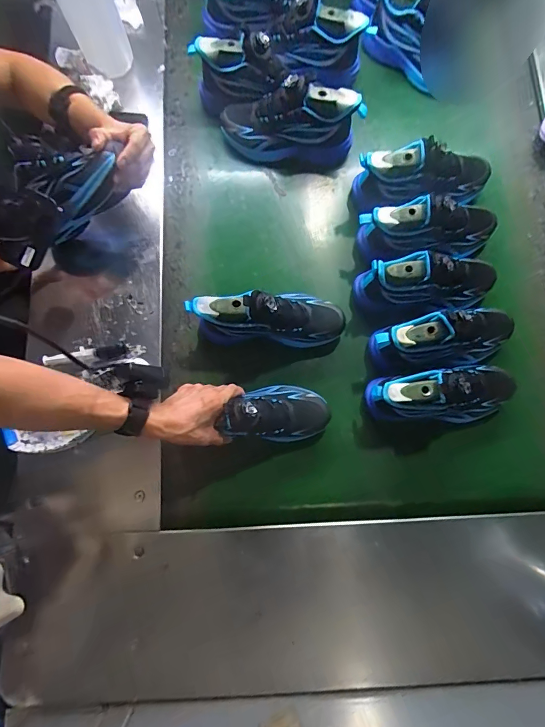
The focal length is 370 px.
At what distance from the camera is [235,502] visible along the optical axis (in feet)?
2.079

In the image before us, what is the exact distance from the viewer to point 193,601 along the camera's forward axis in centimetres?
58.5

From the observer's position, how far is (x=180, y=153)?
0.743 meters

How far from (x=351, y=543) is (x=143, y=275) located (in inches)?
23.45

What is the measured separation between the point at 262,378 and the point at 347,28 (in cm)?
67.5

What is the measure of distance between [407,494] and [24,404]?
600 millimetres

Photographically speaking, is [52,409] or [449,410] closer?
[52,409]

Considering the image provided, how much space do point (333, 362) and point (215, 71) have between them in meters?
0.581

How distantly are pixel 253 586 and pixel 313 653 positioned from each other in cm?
13.0

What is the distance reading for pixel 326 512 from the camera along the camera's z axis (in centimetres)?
65.7

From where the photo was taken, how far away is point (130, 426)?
46.7cm

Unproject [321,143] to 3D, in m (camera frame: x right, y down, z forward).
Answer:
(0.094, -0.423, 0.713)

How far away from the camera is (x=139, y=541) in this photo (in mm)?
605

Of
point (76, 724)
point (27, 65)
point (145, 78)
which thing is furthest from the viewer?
point (145, 78)

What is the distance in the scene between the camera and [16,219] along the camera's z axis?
48.3cm

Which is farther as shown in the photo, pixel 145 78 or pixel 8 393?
pixel 145 78

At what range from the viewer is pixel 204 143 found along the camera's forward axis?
0.751m

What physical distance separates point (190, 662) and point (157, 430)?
1.214ft

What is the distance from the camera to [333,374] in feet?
2.264

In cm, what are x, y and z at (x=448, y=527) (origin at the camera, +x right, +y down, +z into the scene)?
(28.5, 26.4, 59.9)

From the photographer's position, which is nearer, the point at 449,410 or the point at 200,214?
the point at 449,410

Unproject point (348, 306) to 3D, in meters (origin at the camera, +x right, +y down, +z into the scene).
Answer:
(0.147, -0.111, 0.719)

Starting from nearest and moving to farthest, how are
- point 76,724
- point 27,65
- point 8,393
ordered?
point 8,393
point 76,724
point 27,65
